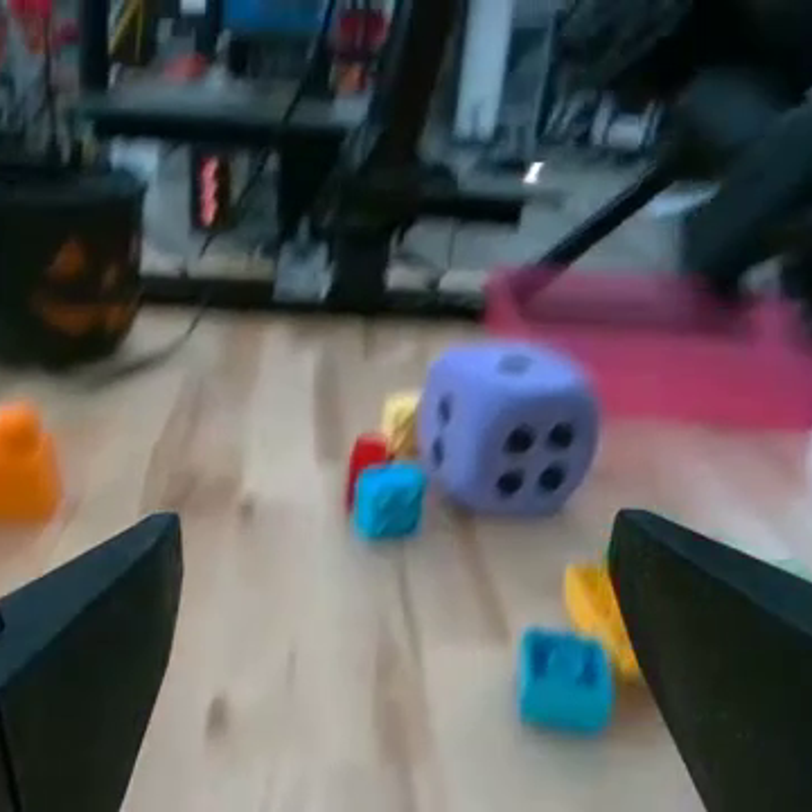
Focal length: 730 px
I'm about to grab the purple die located at x=508, y=407. How wide is it? Give it in centimetres. No need to be exact.
10 cm
Find the depth of the purple die located at x=508, y=407. Give it in centimetres. No need to be exact.
38 cm
